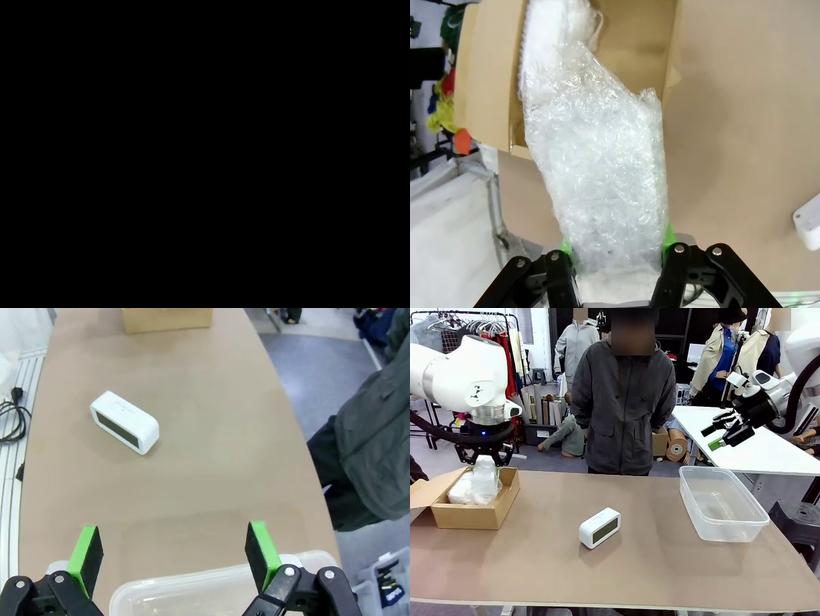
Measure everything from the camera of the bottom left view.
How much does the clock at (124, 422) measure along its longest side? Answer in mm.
140 mm
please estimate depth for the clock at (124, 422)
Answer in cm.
48.2 cm
